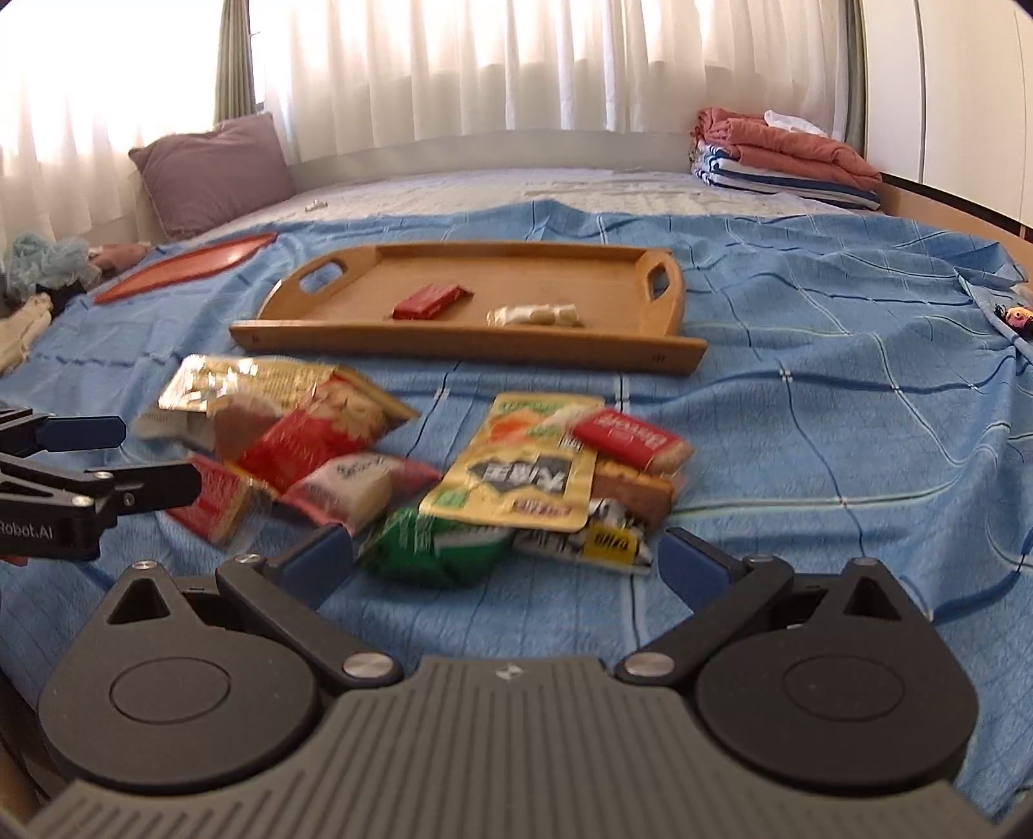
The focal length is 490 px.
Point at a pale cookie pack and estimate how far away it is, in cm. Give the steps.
Location: (535, 317)
Edge pixels: (487, 315), (578, 315)
Apparent span = 578 - 487 = 91 px
Real span ≈ 6.8 cm
Distance from the camera = focal length × real span / apparent span = 490 × 6.8 / 91 = 36.6 cm
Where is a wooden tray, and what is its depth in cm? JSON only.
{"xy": [362, 336], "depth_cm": 34.0}
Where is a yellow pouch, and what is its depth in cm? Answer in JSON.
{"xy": [516, 465], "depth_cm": 21.1}
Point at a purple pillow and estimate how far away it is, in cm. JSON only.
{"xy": [214, 171], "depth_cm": 123.5}
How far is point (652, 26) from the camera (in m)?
1.199
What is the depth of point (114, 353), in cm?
40.8
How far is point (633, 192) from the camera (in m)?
1.020
